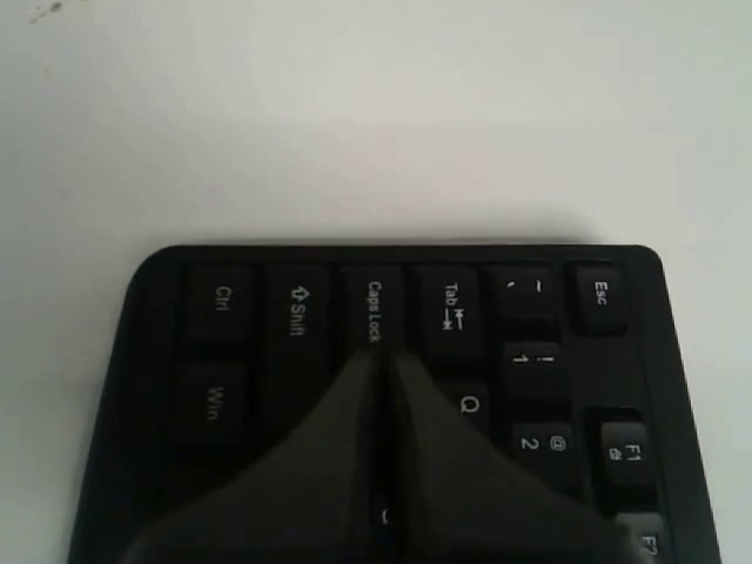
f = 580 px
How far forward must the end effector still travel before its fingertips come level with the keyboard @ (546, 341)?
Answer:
0.9 in.
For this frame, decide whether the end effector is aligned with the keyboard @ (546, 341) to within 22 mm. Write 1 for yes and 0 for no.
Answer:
0
